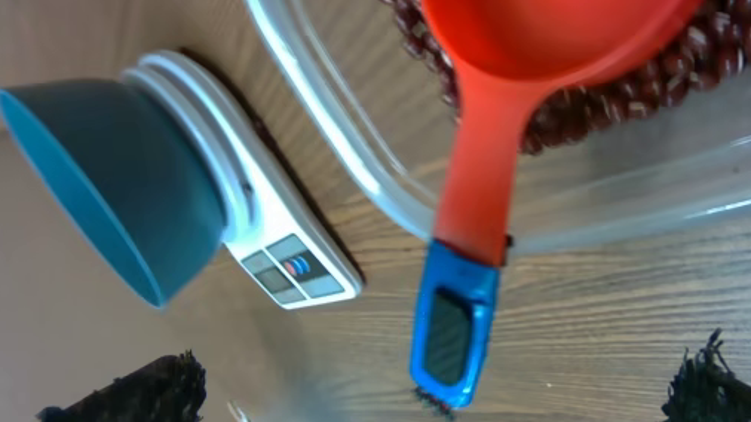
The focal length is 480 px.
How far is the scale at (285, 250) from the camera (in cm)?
33.6
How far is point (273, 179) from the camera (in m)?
0.32
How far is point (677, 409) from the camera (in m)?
0.09
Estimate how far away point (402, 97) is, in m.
0.23
